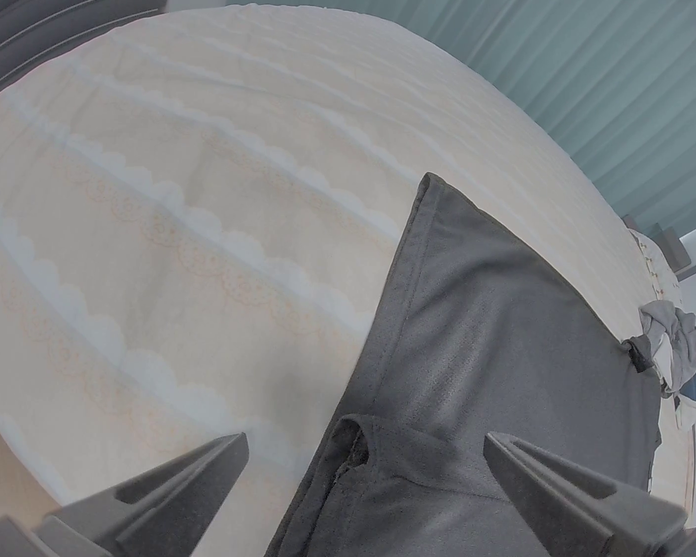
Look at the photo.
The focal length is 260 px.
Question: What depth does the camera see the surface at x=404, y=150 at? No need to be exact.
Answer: 0.24 m

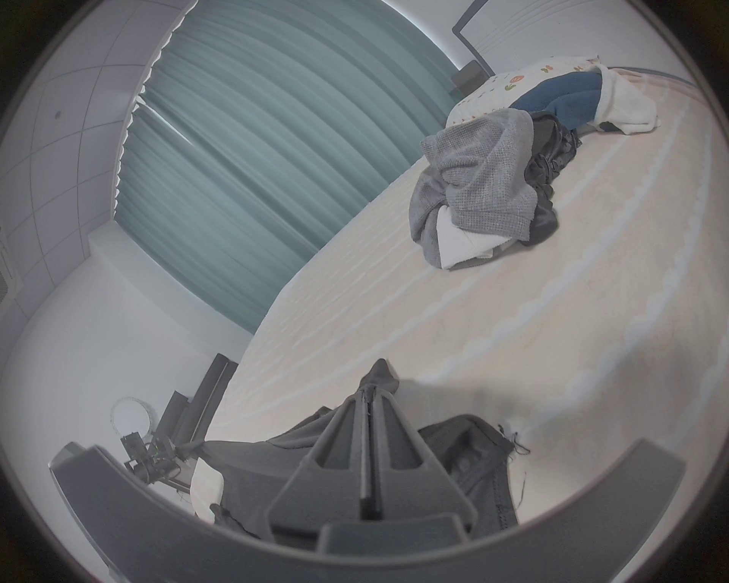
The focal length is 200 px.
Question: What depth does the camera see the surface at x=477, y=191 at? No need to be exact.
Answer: 0.17 m

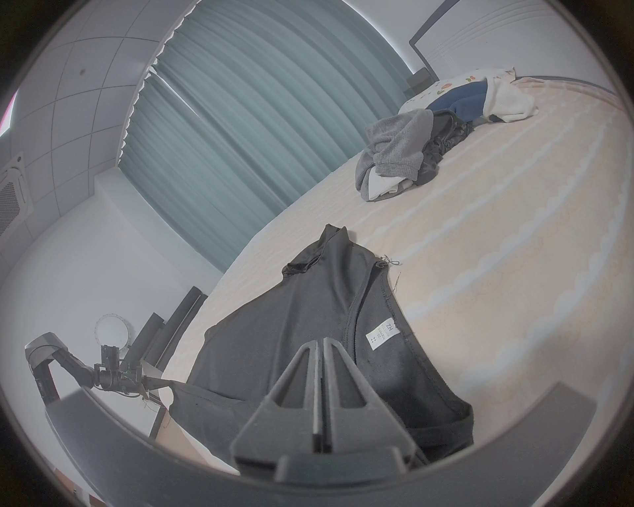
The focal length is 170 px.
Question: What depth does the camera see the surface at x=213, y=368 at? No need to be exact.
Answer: 0.31 m

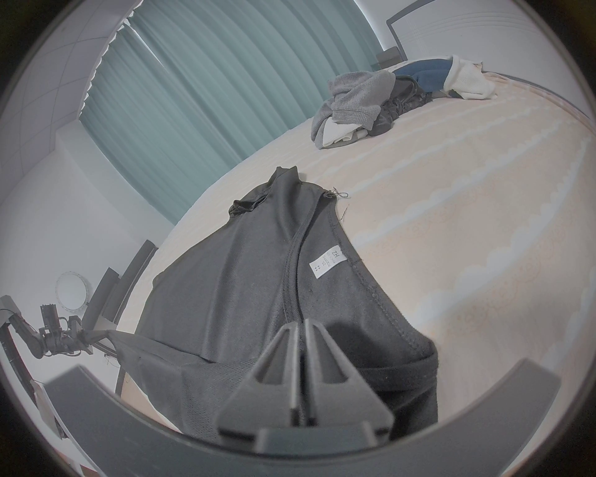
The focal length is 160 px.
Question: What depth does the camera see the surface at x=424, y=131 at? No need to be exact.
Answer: 0.19 m

